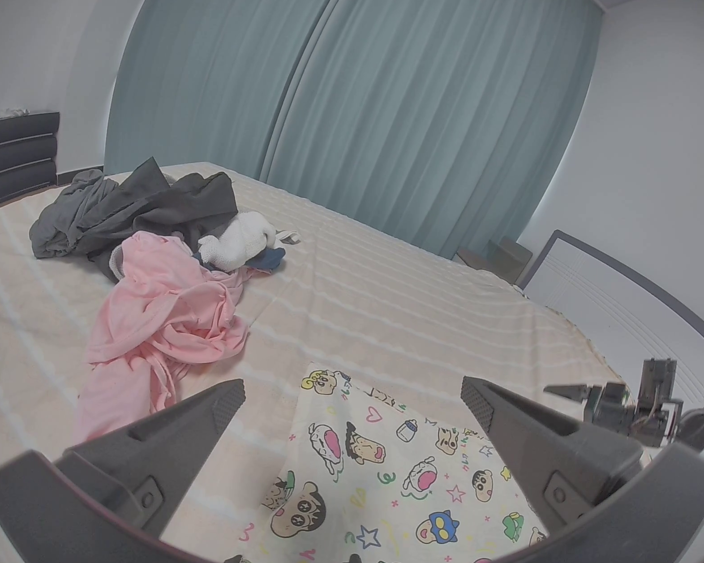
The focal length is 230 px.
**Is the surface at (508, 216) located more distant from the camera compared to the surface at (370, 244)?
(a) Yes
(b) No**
(a)

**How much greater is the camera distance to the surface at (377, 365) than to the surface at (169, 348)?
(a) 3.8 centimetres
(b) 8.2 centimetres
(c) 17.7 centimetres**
(c)

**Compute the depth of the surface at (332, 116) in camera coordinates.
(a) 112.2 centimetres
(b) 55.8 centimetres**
(a)

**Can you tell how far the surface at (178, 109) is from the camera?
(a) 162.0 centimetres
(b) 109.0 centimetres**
(b)

